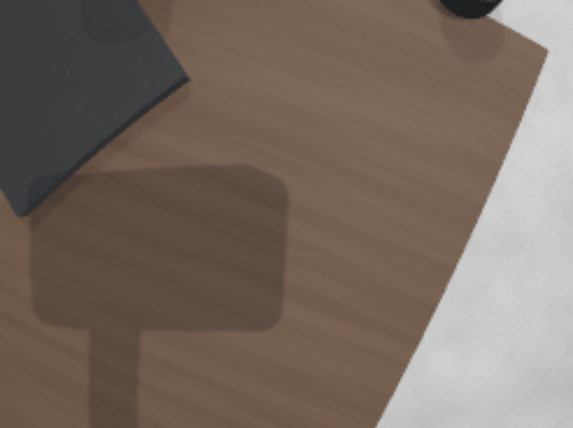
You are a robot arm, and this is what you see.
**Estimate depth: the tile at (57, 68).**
About 161 millimetres.

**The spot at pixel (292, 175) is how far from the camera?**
About 165 millimetres.

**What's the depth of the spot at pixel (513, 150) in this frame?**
About 157 millimetres.

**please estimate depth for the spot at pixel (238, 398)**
About 173 millimetres.

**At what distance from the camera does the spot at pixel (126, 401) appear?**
About 177 millimetres.

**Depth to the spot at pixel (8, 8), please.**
About 161 millimetres.

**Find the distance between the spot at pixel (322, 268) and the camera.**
About 166 millimetres.

